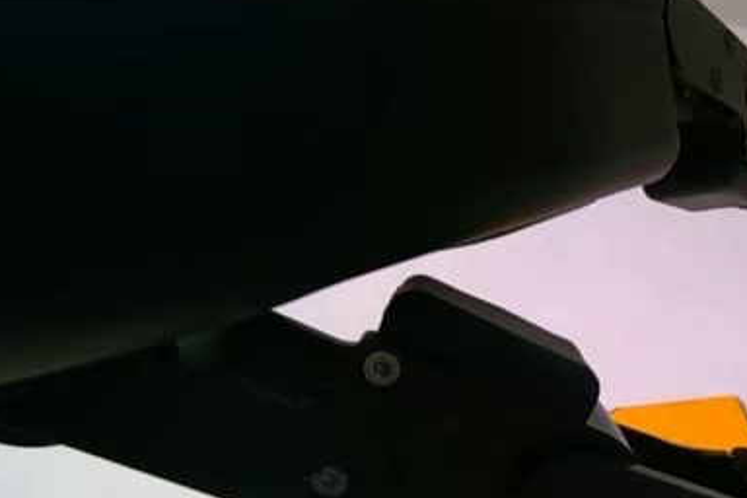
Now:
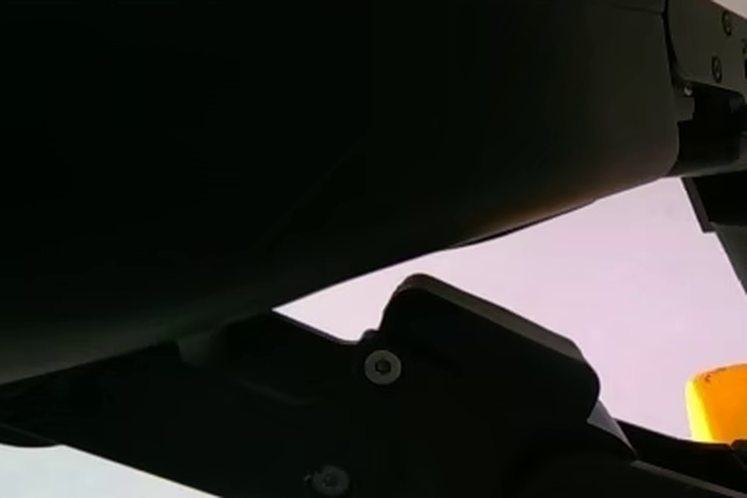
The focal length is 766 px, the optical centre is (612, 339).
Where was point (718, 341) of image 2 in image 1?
[598, 335]
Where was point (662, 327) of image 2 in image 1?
[548, 313]
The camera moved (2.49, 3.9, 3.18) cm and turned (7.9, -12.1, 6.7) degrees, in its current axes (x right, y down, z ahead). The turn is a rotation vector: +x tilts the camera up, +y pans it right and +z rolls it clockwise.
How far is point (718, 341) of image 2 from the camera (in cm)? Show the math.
Match in image 1: (598, 335)
Lens distortion: small
Without the rotation = (598, 335) rotated by (-7.9, 12.1, -6.7) degrees = (768, 434)
Shift in y = 434 - 341 = 93 px
Pixels from centre = 434 - 339 = 95 px
Depth = (focal length * move down - pixels from centre * move ahead) / shift = (766 * 3.9 - 95 * 3.18) / 93 = (2987.4 - 302.1) / 93 = 2685.3 / 93 = 28.9 cm
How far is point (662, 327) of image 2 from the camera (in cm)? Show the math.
Match in image 1: (548, 313)
Lens distortion: small
Without the rotation = (548, 313) rotated by (-7.9, 12.1, -6.7) degrees = (714, 417)
Shift in y = 417 - 327 = 90 px
Pixels from centre = 417 - 339 = 78 px
Depth = (focal length * move down - pixels from centre * move ahead) / shift = (766 * 3.9 - 78 * 3.18) / 90 = (2987.4 - 248.04) / 90 = 2739.36 / 90 = 30.4 cm
